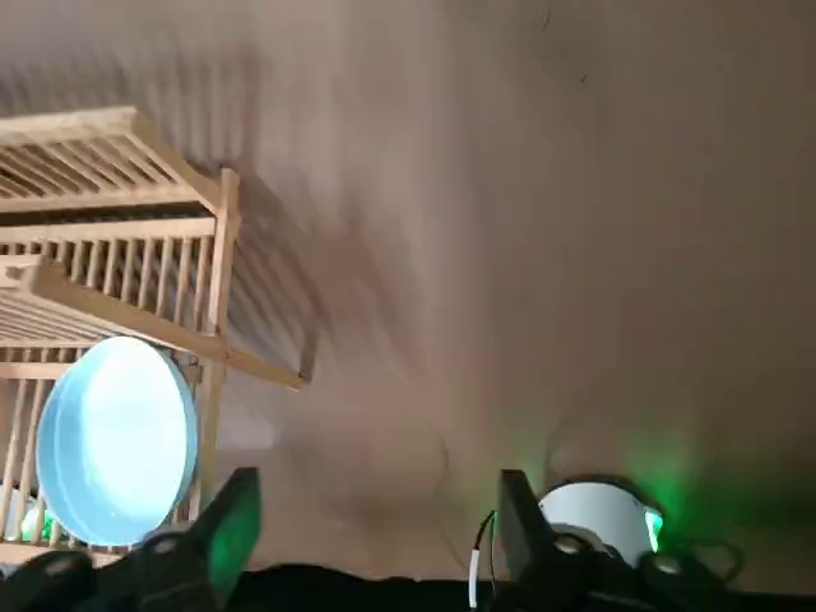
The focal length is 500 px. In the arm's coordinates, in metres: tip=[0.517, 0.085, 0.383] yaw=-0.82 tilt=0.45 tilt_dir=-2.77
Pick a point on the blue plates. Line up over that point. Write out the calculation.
Blue plates: pixel (117, 439)
Spot straight below the gripper: (469, 167)
Gap right in the picture ≈ -0.322 m
Gap up in the picture ≈ -0.231 m
Picture right, in the arm's axes = (cos(yaw), sin(yaw)) = (cos(-0.82), sin(-0.82)) = (0.682, -0.731)
Picture up, in the arm's axes = (-sin(yaw), cos(yaw)) = (0.731, 0.682)
Move = gap right × picture right + gap up × picture up = -0.322 × (0.682, -0.731) + (-0.231) × (0.731, 0.682) = (-0.388, 0.078) m
New position = tip + move = (0.517, 0.085) + (-0.388, 0.078) = (0.129, 0.163) m
Distance to move = √((-0.388)² + 0.078²) = 0.396 m
Lined up already (within 0.02 m)? 0.396 ≥ 0.02, so no
